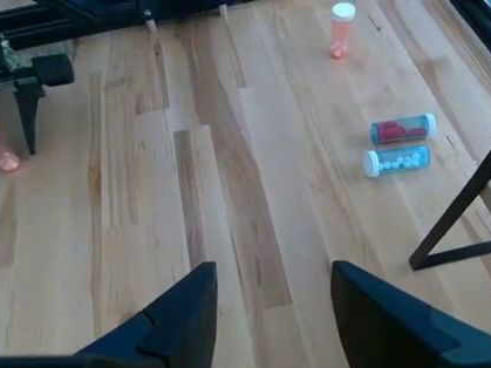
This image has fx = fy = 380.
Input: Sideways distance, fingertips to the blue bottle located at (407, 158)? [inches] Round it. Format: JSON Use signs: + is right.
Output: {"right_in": 6}
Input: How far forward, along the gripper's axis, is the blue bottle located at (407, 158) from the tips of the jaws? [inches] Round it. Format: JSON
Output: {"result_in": 12}
